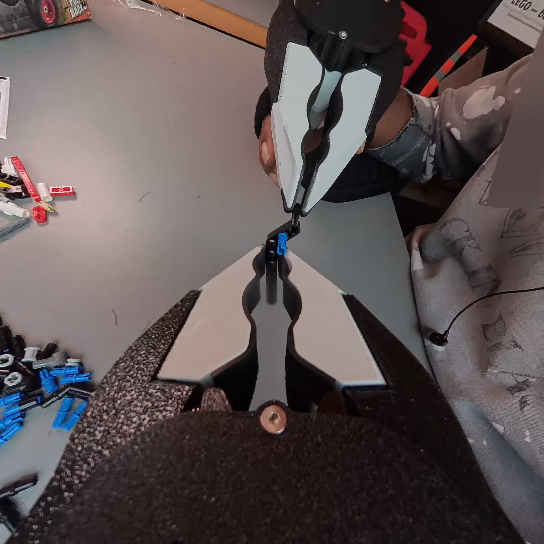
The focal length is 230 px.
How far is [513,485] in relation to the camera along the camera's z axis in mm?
180

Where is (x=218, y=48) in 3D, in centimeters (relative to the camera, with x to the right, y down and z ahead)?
(-10.2, -42.3, 43.3)

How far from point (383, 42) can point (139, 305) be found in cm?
25.0

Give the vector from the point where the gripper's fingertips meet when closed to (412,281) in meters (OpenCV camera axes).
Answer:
(0.168, 0.026, 0.121)

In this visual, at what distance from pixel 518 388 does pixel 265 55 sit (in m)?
0.306

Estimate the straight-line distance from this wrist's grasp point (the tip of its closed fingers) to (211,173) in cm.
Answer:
17.4

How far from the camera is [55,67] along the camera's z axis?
0.936 feet

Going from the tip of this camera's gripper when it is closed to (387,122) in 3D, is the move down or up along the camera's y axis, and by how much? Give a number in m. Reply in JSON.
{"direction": "up", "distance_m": 0.179}

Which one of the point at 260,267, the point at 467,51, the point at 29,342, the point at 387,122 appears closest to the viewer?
the point at 260,267

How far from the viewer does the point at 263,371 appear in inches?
7.19

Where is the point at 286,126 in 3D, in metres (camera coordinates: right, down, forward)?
(0.009, -0.089, 0.139)

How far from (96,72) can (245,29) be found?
33.4cm

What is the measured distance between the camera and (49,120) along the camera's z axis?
0.244m

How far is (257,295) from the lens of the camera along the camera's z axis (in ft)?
0.361

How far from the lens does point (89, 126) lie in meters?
0.255

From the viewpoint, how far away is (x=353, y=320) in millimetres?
83

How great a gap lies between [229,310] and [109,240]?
0.573ft

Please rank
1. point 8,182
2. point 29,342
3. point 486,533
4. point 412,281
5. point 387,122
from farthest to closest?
point 387,122
point 412,281
point 8,182
point 29,342
point 486,533

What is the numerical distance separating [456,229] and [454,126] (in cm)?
14.9

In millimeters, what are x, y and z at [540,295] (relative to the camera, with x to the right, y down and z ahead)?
(216, 19, 184)

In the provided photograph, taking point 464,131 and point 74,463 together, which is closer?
point 74,463

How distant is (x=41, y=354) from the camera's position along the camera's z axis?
0.147 meters

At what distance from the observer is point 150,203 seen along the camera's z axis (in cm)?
22.9

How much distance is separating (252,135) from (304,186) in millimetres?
113

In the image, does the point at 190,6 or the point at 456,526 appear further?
the point at 190,6

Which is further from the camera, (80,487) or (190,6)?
(190,6)

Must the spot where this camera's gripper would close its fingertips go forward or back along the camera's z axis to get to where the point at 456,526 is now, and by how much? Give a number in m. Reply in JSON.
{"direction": "back", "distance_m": 0.114}
